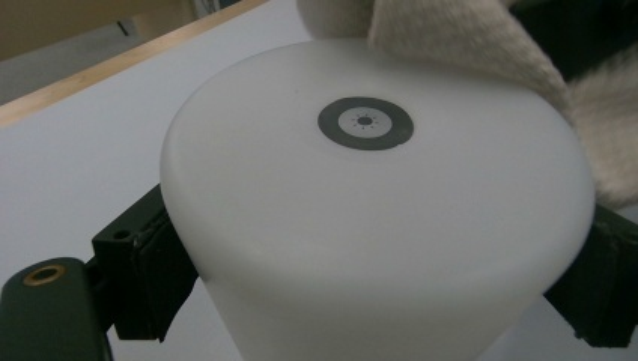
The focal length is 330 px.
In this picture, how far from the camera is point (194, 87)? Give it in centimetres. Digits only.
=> 31.7
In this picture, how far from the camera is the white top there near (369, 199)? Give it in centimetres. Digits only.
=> 5.7
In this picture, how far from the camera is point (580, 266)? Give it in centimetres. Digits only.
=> 7.1
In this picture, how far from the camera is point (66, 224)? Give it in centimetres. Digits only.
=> 20.1
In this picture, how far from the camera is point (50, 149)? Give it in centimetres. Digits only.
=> 25.3
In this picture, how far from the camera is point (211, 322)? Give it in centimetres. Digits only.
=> 15.9
